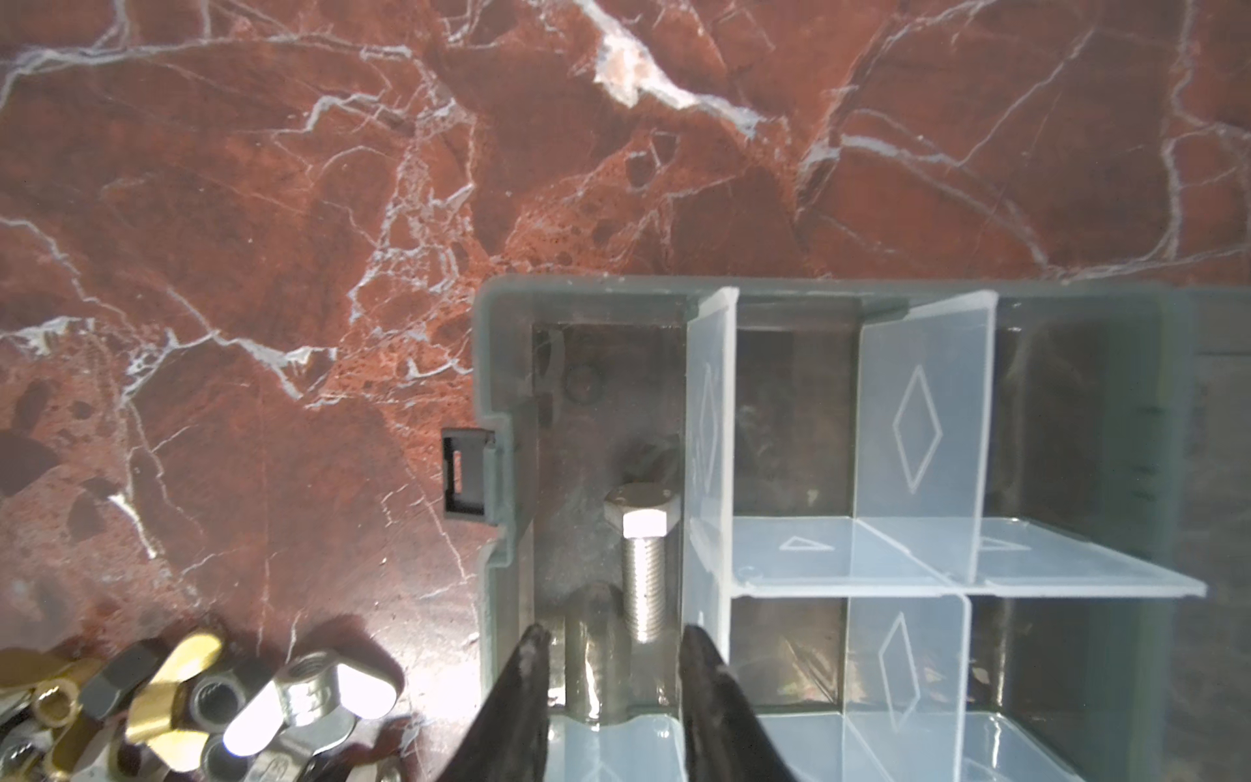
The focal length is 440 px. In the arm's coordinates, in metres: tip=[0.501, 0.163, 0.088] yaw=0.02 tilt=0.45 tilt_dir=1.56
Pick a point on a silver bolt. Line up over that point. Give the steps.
Silver bolt: at (640, 506)
Where the gripper would land: (613, 532)
Gap right in the picture ≈ 0.009 m
Gap up in the picture ≈ 0.015 m
Picture right, in the arm's axes = (cos(yaw), sin(yaw)) = (cos(0.02), sin(0.02)) = (1.000, 0.020)
Picture up, in the arm's axes = (-sin(yaw), cos(yaw)) = (-0.020, 1.000)
Move = gap right * picture right + gap up * picture up = 0.009 * (1.000, 0.020) + 0.015 * (-0.020, 1.000) = (0.009, 0.015) m
Target = tip + move = (0.501, 0.163) + (0.009, 0.015) = (0.510, 0.178) m
Length of the move = sqrt(0.009^2 + 0.015^2) = 0.017 m
Lined up already (within 0.02 m)? 0.017 < 0.02, so yes
